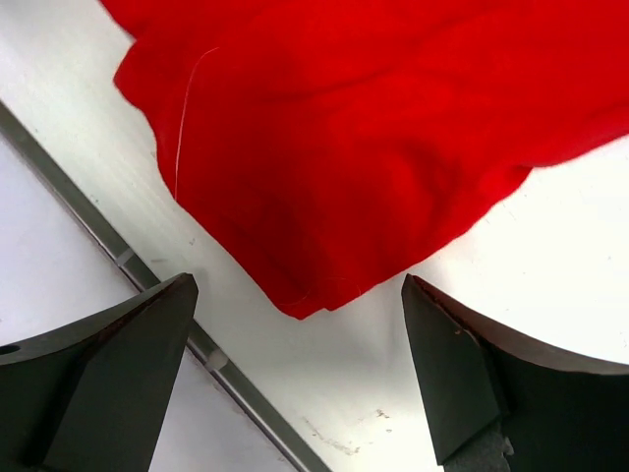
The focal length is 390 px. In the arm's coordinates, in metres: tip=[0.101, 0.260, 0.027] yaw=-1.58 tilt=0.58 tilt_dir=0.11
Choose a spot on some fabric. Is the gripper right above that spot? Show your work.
Fabric: pixel (337, 137)
Spot straight below the gripper: (299, 281)
Error right in the picture ≈ 0.012 m
Error up in the picture ≈ 0.055 m
Picture right, in the arm's axes = (cos(yaw), sin(yaw)) = (cos(-1.58), sin(-1.58)) = (-0.009, -1.000)
Picture up, in the arm's axes = (-sin(yaw), cos(yaw)) = (1.000, -0.009)
Move = error right * picture right + error up * picture up = 0.012 * (-0.009, -1.000) + 0.055 * (1.000, -0.009) = (0.055, -0.012) m
Target = tip + move = (0.101, 0.260) + (0.055, -0.012) = (0.156, 0.248) m
Distance to move = sqrt(0.055^2 + (-0.012)^2) = 0.056 m
Lined up (within 0.02 m)? 0.056 >= 0.02, so no
